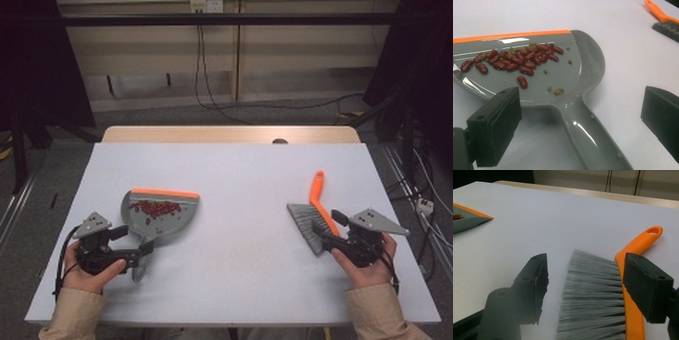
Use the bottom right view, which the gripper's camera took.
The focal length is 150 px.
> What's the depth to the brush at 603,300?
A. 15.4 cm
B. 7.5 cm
A.
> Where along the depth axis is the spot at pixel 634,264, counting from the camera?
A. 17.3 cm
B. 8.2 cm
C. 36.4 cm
B.
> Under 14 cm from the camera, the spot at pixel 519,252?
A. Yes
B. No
B.
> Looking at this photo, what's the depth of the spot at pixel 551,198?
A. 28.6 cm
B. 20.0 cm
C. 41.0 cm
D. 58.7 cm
C.
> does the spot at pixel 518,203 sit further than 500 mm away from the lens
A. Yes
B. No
B.
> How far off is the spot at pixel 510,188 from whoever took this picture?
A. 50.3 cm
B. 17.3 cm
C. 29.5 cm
A.
